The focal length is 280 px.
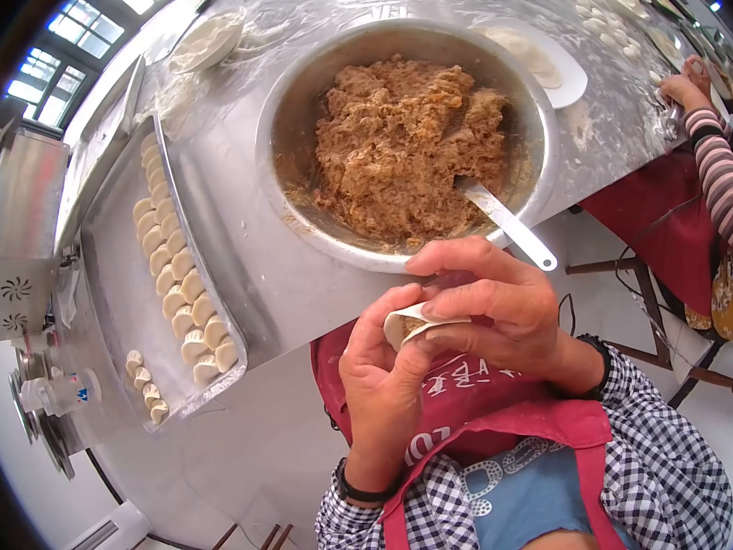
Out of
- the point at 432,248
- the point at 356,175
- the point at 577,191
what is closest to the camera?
the point at 432,248

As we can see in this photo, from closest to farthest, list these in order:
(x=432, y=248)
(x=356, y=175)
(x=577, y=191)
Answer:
(x=432, y=248) < (x=356, y=175) < (x=577, y=191)

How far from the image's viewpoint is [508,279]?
0.15m

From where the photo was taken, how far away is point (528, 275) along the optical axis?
0.15 metres

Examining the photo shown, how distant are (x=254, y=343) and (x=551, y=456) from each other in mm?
346

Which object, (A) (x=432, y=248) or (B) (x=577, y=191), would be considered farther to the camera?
(B) (x=577, y=191)

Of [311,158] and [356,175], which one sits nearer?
[356,175]

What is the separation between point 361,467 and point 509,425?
118mm

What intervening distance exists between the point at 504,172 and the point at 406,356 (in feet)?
0.72

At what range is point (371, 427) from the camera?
0.17 metres

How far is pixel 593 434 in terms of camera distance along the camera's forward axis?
132mm

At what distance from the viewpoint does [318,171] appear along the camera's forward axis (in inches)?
11.81

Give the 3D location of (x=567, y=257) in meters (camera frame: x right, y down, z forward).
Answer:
(0.672, -0.067, 0.770)

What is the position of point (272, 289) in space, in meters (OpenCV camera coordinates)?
(-0.113, 0.017, 0.326)

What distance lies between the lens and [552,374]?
0.17m

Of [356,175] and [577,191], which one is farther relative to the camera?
[577,191]

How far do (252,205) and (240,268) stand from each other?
0.08 meters

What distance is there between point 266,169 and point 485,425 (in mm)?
278

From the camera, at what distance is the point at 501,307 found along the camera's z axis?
13.9cm

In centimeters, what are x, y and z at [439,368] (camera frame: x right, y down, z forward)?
(8.2, 10.7, 29.9)

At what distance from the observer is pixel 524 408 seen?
0.545 feet

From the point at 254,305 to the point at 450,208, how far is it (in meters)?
0.26

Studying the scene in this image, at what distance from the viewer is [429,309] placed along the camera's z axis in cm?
16.1
